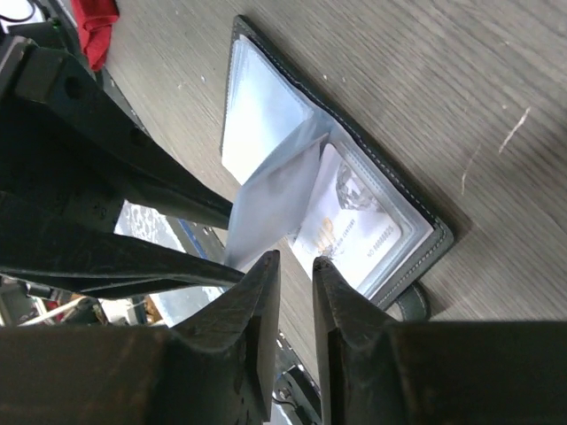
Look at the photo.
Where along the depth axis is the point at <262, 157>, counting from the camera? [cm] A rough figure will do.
23 centimetres
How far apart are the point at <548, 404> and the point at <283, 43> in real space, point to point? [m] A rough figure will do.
0.18 metres
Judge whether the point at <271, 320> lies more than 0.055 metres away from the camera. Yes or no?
yes
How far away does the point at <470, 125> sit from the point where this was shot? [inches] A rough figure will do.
5 inches
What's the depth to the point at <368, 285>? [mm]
183 millimetres
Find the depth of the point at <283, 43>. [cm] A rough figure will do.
18 centimetres
